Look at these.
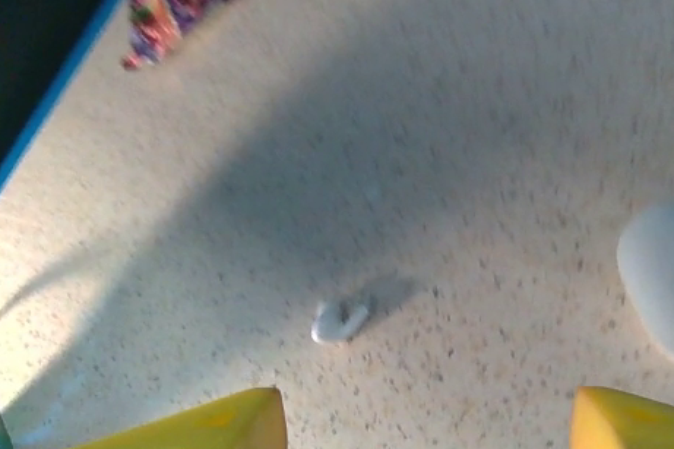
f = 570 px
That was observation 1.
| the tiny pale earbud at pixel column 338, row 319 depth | 285 millimetres |
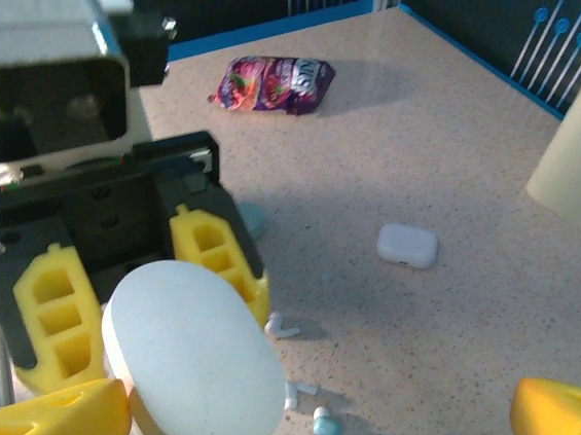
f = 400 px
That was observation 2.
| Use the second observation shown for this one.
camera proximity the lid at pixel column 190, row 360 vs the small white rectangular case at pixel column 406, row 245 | the lid |
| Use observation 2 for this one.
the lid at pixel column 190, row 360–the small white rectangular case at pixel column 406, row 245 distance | 329 millimetres |
